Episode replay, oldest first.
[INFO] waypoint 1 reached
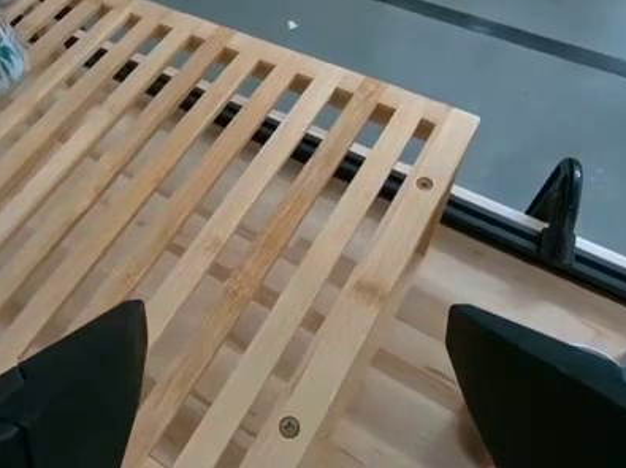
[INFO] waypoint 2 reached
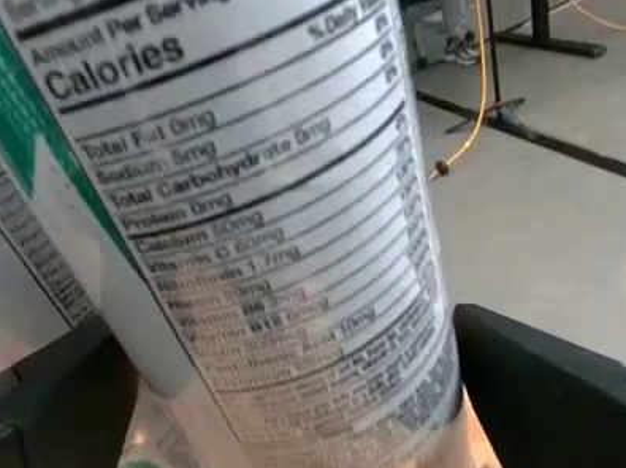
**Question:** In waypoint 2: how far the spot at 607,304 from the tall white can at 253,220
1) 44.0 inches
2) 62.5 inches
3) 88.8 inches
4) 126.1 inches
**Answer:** 2

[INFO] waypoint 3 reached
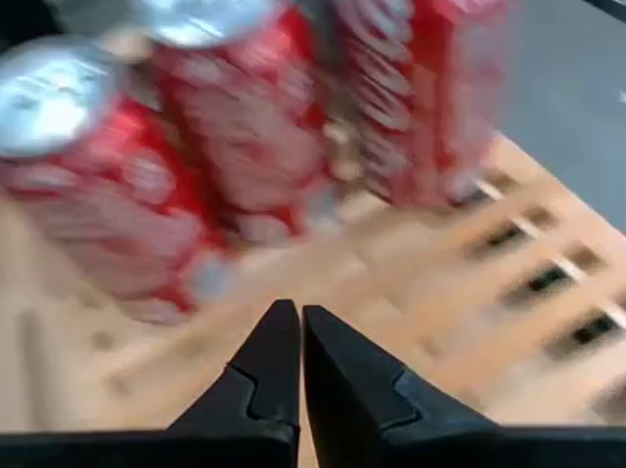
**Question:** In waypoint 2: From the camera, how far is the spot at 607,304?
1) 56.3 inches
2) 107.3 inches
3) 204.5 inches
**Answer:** 1

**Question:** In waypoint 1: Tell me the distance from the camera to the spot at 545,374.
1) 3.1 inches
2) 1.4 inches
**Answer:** 1

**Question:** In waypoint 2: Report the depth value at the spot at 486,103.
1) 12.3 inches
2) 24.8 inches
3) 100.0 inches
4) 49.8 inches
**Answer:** 3

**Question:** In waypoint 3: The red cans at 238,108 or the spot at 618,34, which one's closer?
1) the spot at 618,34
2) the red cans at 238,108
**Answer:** 2

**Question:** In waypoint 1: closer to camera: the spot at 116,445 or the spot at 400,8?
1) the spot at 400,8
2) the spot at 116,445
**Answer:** 2

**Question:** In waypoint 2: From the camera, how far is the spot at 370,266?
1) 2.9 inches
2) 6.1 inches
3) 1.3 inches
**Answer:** 1

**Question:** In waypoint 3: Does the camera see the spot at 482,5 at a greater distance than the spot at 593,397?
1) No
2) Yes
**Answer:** 1

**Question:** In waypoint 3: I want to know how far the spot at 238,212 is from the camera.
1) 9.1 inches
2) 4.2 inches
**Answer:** 1

